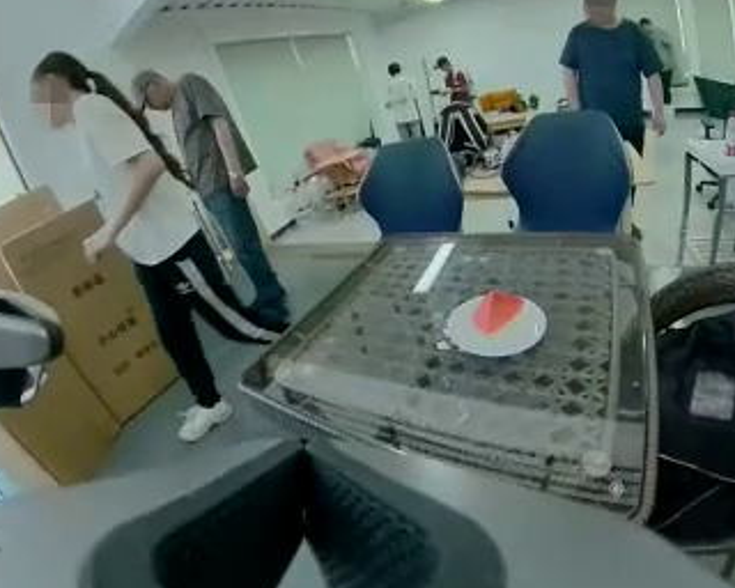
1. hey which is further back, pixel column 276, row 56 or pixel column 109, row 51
pixel column 276, row 56
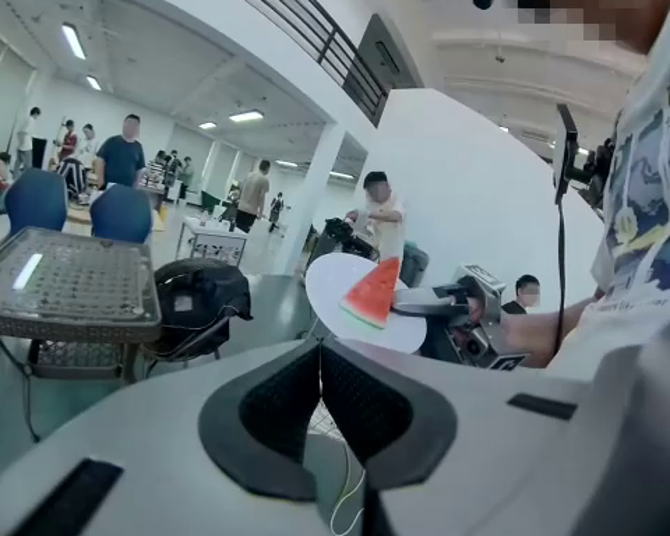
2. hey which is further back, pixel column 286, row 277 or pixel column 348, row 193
pixel column 348, row 193
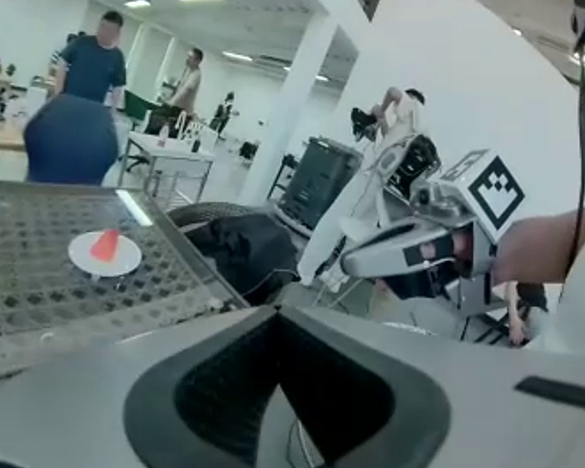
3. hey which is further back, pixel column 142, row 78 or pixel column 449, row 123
pixel column 142, row 78
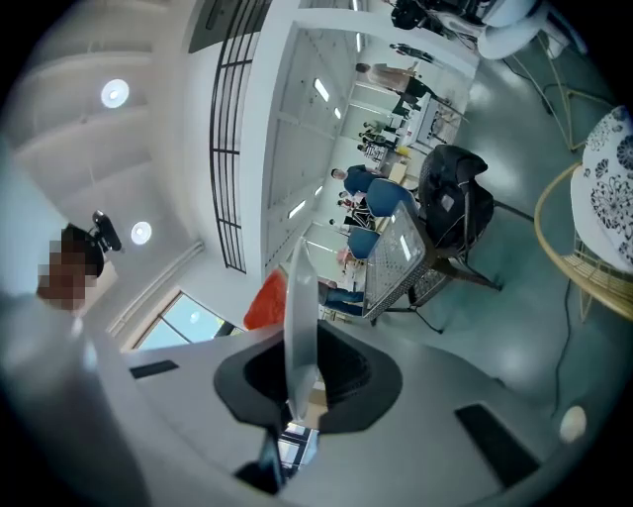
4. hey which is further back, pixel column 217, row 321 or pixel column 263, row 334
pixel column 217, row 321
